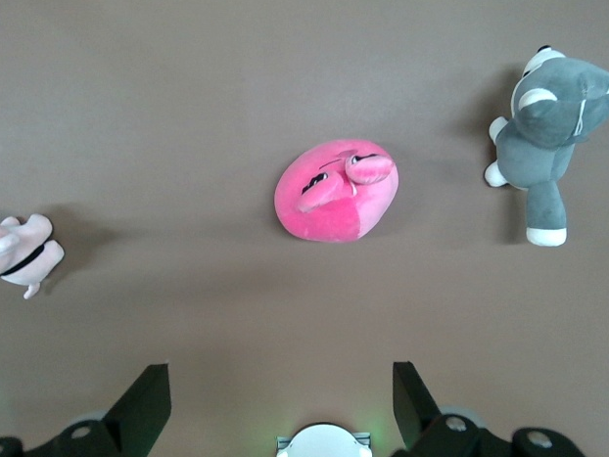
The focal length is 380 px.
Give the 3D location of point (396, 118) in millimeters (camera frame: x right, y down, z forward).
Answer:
(149, -178, 614)

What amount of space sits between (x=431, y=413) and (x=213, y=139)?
0.583 m

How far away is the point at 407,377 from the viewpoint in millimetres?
132

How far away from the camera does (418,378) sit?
0.131 metres

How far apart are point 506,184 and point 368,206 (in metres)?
0.279

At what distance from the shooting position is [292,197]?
53.3 cm

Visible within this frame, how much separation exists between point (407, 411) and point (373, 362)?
0.613 metres

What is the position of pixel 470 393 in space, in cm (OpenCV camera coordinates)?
(31.5, 31.4, 71.1)

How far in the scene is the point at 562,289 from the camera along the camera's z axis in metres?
0.666

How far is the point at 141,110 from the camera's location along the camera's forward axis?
620 mm

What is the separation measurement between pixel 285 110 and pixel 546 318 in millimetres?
593

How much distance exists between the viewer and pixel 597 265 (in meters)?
0.656

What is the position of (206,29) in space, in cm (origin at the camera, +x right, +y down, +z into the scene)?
(-15.5, -31.3, 59.4)

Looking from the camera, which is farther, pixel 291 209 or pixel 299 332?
pixel 299 332

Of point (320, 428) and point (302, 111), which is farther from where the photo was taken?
point (320, 428)

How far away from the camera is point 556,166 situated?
1.808ft

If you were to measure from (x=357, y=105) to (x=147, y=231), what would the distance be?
1.367 ft

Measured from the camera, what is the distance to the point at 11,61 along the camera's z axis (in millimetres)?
608

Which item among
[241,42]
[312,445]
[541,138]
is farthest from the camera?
[312,445]

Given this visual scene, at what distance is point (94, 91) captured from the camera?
615mm

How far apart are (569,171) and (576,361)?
35.5 centimetres

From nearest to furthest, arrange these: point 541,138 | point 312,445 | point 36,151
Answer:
point 541,138
point 36,151
point 312,445

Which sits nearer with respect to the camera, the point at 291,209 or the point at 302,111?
the point at 291,209
